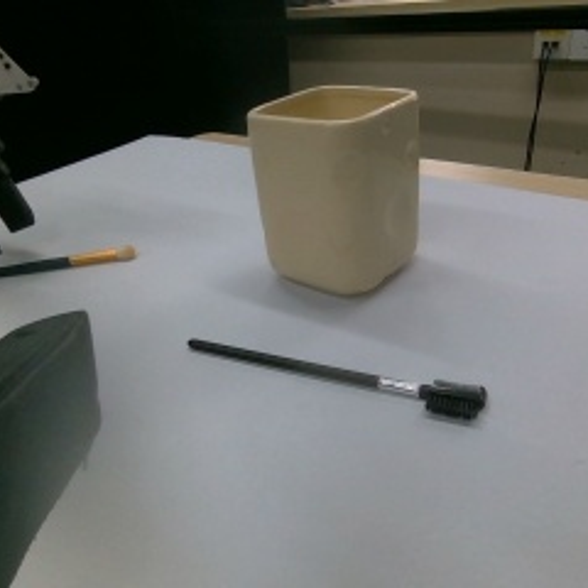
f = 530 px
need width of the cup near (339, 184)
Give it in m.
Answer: 0.097m.
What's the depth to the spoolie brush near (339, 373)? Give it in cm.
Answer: 26.8cm.
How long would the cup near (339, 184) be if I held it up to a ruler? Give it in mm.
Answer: 136mm.
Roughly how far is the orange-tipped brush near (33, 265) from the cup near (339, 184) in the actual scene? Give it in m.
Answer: 0.262m.
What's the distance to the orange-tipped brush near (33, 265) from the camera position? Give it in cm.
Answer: 40.9cm.
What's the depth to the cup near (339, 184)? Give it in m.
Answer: 0.286m.
